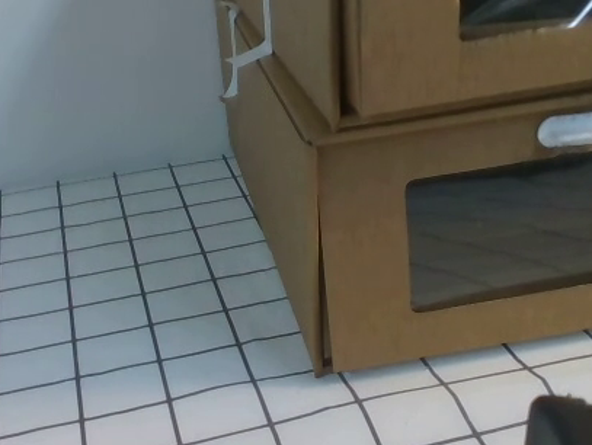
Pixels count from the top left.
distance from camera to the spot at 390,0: 0.371 m
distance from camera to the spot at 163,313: 0.531 m
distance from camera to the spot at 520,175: 0.440 m
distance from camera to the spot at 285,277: 0.536 m
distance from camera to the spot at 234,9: 0.591 m
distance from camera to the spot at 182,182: 0.692 m
